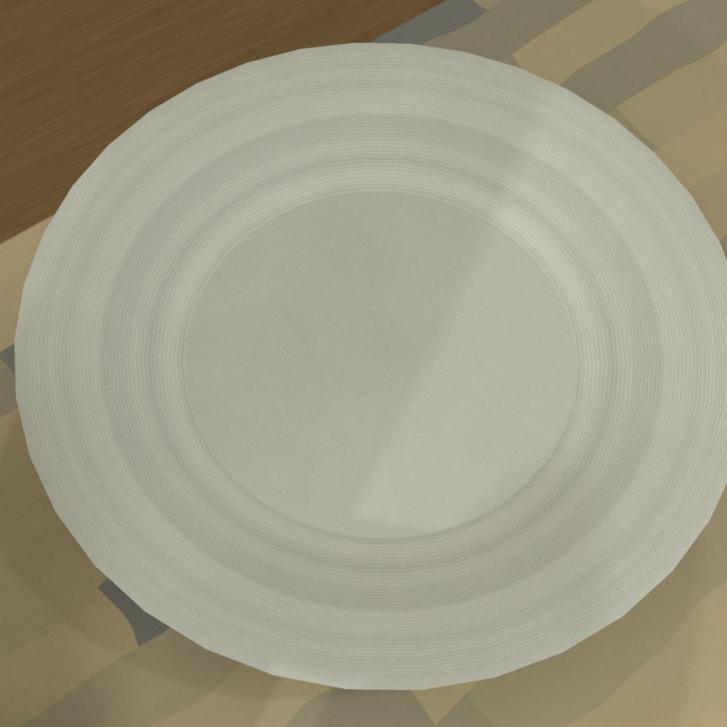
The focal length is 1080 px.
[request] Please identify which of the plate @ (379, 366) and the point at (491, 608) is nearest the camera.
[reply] The point at (491, 608) is in front.
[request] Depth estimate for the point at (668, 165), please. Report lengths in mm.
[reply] It's 322 mm away.
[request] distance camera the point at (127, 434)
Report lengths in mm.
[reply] Somewhere near 267 mm.
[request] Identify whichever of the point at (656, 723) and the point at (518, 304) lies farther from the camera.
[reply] The point at (518, 304) is deeper.
